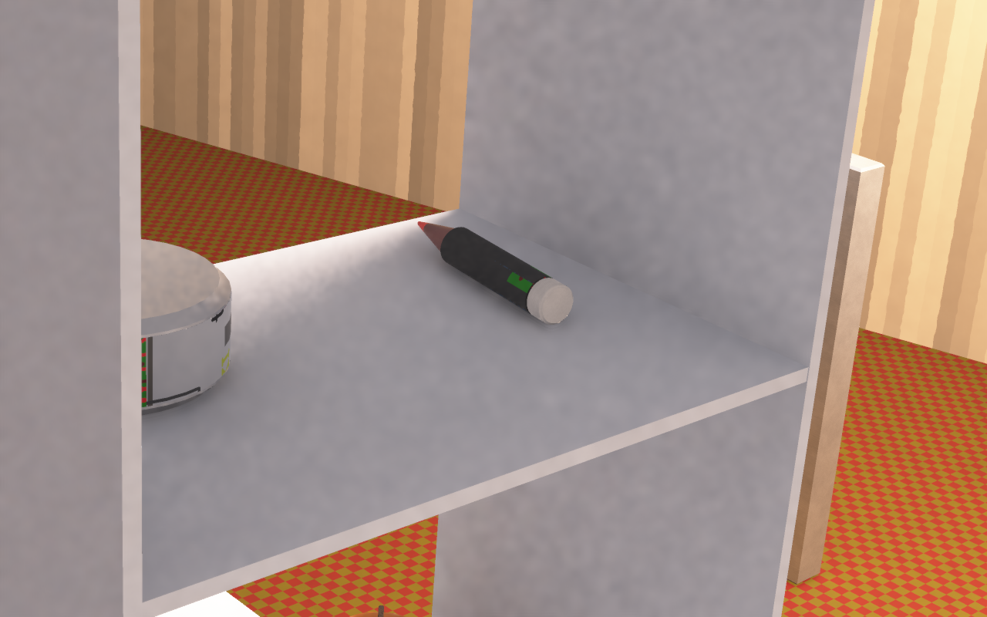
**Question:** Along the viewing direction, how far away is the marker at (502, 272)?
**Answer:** The depth is 0.721 meters.

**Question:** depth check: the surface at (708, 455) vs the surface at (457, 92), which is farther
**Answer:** The surface at (457, 92).

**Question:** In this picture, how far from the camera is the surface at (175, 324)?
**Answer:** Roughly 0.604 meters from the viewpoint.

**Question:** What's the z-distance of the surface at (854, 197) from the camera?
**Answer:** Estimated at 2.751 meters.

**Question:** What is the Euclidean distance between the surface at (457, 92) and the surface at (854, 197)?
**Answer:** Roughly 1.838 meters in a straight line.

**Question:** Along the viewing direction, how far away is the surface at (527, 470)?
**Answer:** 0.599 meters.

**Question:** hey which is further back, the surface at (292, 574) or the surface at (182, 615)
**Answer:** The more distant is the surface at (292, 574).

